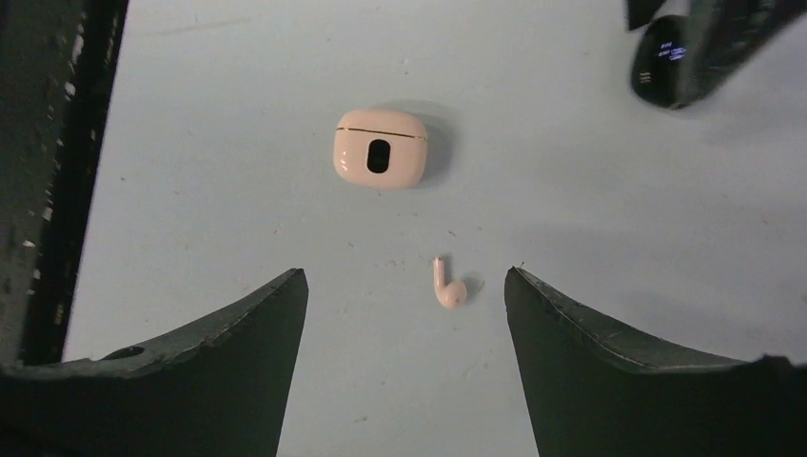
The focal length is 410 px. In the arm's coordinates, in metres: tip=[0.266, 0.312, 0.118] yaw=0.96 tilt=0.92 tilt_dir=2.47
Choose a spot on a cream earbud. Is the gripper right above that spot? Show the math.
Cream earbud: pixel (452, 292)
Going straight down, the gripper lands at: (393, 263)
Gap right in the picture: about 0.035 m
Gap up in the picture: about -0.017 m
Picture right, in the arm's axes = (cos(yaw), sin(yaw)) = (cos(0.96), sin(0.96)) = (0.574, 0.819)
Picture up, in the arm's axes = (-sin(yaw), cos(yaw)) = (-0.819, 0.574)
Move = gap right * picture right + gap up * picture up = 0.035 * (0.574, 0.819) + (-0.017) * (-0.819, 0.574) = (0.034, 0.019) m
Target = tip + move = (0.266, 0.312) + (0.034, 0.019) = (0.300, 0.331) m
Distance to move = sqrt(0.034^2 + 0.019^2) = 0.039 m
Lined up (within 0.02 m)? 0.039 >= 0.02, so no
